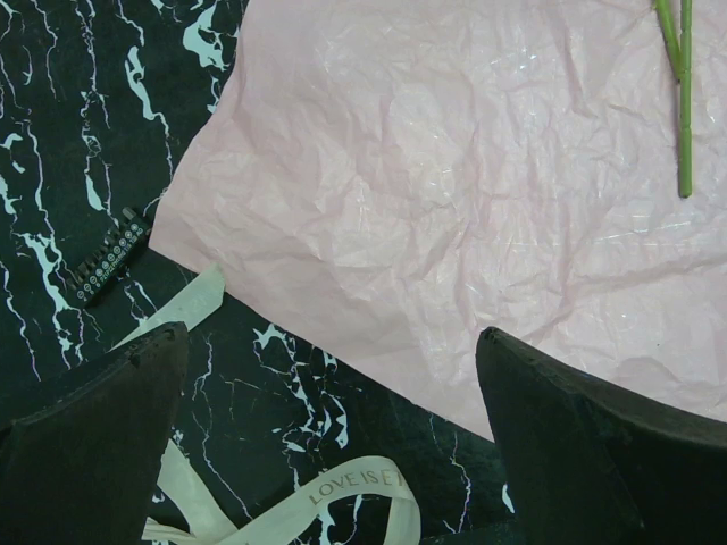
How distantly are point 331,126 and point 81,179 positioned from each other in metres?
0.18

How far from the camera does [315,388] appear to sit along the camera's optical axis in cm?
32.0

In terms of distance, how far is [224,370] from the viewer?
0.33 metres

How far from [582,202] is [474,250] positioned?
0.07 m

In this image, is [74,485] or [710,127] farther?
[710,127]

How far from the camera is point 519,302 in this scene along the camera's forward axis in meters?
0.30

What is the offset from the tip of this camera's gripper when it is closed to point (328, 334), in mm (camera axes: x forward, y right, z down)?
(163, -12, 20)

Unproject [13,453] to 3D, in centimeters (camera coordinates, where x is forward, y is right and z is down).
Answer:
(6.7, -5.1, 2.6)

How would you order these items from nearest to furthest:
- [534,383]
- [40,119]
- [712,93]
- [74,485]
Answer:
[74,485]
[534,383]
[712,93]
[40,119]

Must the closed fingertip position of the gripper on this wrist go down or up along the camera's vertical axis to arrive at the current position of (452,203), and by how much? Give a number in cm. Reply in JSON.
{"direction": "up", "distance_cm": 6.1}

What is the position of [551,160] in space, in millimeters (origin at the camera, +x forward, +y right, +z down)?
(296, 111, -66)

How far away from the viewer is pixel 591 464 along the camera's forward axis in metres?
0.09

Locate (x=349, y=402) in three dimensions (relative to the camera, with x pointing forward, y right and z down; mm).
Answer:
(317, -10, 84)

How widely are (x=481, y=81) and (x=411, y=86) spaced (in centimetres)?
4.1

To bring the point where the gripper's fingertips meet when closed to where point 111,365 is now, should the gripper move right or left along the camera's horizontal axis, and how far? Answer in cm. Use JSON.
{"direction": "left", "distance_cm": 4.4}

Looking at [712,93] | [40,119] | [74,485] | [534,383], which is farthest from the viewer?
[40,119]

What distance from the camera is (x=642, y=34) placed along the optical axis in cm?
28.8

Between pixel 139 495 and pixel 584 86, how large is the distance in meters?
0.30

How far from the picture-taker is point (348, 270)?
309mm

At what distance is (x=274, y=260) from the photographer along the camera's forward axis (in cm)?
31.3

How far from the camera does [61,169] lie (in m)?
0.34

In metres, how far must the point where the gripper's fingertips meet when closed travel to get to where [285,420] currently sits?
0.20

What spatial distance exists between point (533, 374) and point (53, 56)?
15.11 inches

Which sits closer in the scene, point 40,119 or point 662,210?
point 662,210

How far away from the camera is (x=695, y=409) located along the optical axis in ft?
0.94

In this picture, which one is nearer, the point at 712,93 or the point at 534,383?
the point at 534,383

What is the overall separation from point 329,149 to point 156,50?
0.461 feet
